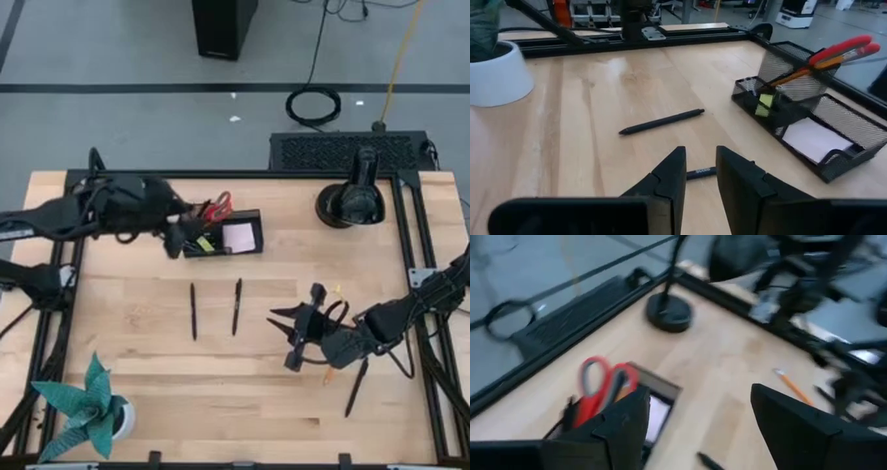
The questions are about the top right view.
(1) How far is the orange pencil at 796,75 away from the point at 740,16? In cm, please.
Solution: 410.7 cm.
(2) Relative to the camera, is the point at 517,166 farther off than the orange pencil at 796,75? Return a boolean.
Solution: False
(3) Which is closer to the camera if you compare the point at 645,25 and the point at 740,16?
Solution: The point at 645,25.
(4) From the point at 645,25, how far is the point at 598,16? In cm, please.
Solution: 165.3 cm.
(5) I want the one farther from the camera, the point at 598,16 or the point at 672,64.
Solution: The point at 598,16.
